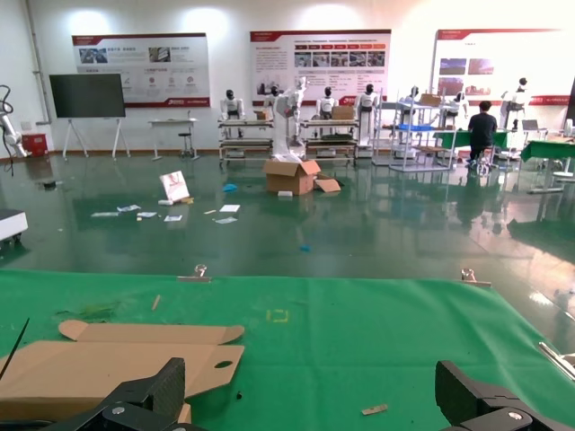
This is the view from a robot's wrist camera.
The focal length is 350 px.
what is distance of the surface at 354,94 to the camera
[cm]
approximately 706 centimeters
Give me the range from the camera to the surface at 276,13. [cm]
approximately 670 centimeters
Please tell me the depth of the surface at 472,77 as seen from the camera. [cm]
approximately 658 centimeters
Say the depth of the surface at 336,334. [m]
approximately 0.58 meters
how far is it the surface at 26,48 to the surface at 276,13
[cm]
approximately 472 centimeters
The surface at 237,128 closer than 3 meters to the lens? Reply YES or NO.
NO
